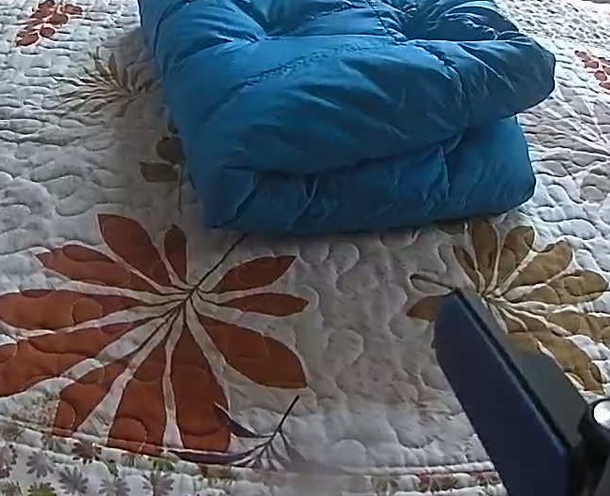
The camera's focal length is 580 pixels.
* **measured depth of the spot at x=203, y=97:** 314 mm
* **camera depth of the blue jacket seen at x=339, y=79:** 298 mm
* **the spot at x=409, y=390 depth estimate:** 284 mm
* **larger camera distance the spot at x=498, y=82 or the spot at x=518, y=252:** the spot at x=518, y=252
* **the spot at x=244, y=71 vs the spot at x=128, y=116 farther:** the spot at x=128, y=116
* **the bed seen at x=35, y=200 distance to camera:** 337 mm
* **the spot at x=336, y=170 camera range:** 322 mm
